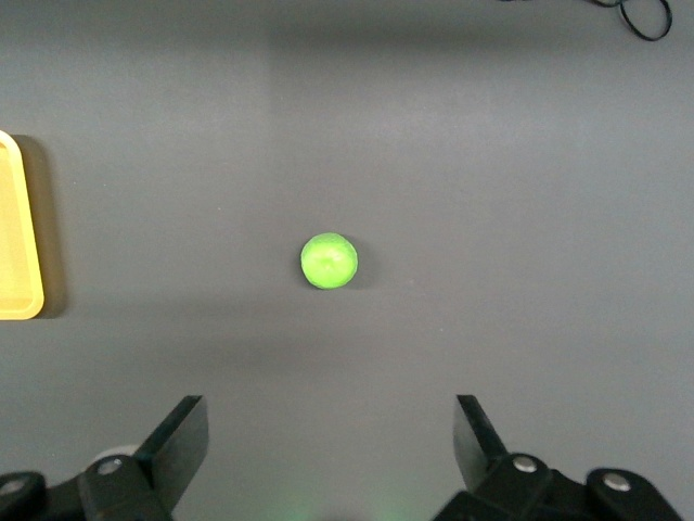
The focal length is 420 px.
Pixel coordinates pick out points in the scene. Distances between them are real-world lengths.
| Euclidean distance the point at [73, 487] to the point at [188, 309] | 0.524 m |
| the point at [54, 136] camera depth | 0.560 m |
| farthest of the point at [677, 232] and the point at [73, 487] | the point at [677, 232] |
